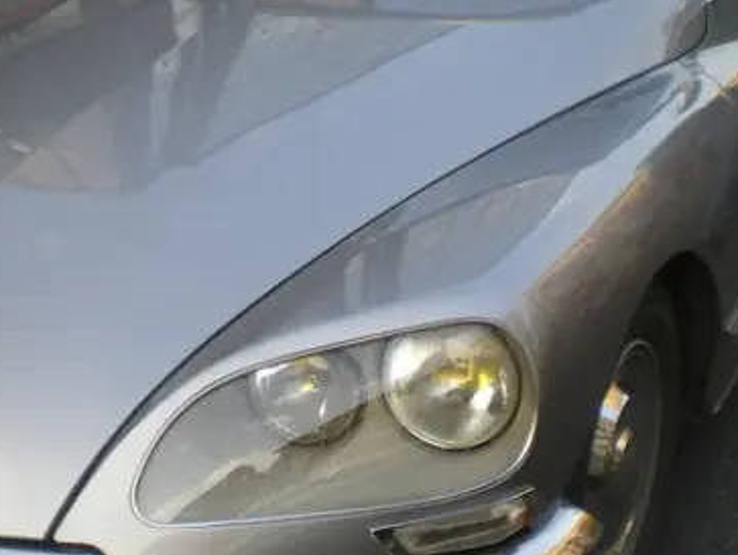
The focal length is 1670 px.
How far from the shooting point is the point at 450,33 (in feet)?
11.0

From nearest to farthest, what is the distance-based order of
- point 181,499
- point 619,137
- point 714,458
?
point 181,499 < point 619,137 < point 714,458

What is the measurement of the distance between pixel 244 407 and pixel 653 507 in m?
1.07

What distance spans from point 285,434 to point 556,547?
1.47ft

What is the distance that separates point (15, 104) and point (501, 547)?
134 cm

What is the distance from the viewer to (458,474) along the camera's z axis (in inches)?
94.7

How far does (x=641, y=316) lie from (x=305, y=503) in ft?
2.73

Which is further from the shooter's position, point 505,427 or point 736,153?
point 736,153

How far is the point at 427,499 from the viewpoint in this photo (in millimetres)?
2383

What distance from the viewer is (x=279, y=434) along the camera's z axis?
2.38 metres

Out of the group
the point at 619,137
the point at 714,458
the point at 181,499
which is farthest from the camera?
the point at 714,458

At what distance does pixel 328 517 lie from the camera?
7.71ft

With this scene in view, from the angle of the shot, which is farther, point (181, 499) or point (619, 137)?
point (619, 137)

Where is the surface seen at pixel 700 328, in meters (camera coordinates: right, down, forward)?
(0.64, 0.10, 3.23)

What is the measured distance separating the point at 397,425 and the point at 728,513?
1.38m

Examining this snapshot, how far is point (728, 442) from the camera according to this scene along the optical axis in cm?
385

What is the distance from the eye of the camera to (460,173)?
2.84m

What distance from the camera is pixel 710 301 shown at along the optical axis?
3.23 meters

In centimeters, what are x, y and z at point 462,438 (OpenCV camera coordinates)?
(13, 23, 242)

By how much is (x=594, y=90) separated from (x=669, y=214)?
376 mm

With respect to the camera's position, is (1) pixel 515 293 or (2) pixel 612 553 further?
(2) pixel 612 553

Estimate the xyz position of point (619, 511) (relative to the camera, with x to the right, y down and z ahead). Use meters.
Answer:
(0.44, 0.41, 3.00)

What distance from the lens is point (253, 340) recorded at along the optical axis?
95.5 inches
